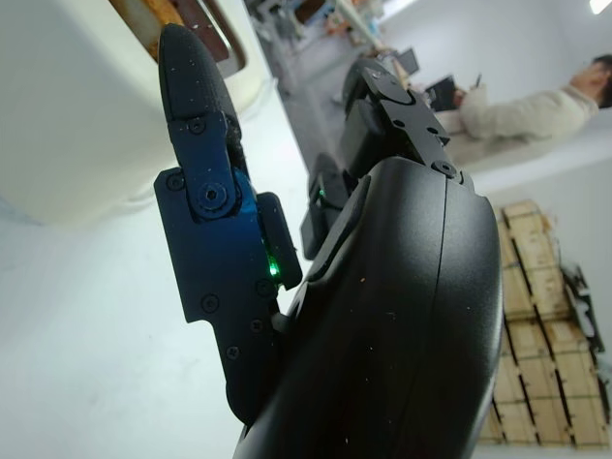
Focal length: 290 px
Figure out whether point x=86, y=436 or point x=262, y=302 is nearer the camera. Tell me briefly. point x=262, y=302
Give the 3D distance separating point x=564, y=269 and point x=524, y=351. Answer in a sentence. That's roughly 28.0 in.
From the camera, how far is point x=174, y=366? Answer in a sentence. The camera is 9.9 in from point x=174, y=366.
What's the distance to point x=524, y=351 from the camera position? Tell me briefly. Looks like 93.5 in.
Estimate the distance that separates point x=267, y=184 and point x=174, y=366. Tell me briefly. 10.6 in or so.
